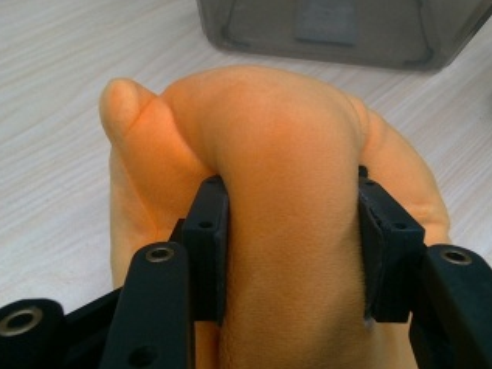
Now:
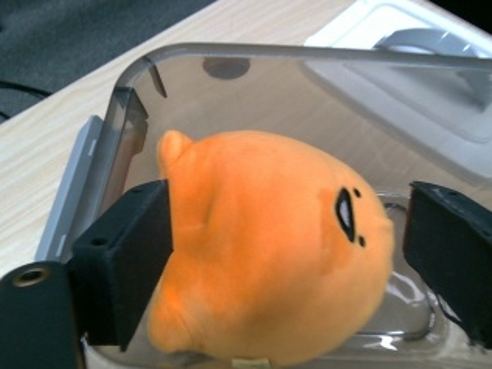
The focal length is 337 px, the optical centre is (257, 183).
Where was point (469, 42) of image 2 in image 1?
out of view
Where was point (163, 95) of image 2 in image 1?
out of view
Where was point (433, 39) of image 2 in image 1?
out of view
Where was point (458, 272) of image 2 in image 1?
on the gripper
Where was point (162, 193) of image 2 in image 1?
on the gripper
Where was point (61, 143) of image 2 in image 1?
out of view
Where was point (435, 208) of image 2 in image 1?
on the gripper
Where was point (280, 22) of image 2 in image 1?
out of view
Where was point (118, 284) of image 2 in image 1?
on the gripper
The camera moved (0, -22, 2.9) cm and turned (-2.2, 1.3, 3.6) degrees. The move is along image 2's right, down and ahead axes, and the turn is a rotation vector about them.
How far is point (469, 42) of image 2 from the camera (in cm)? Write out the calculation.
In image 1: out of view, so can't triangulate
Depth by eye ≈ 37.4 cm
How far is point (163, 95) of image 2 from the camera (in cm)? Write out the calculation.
In image 1: out of view, so can't triangulate
Depth by eye ≈ 18.9 cm
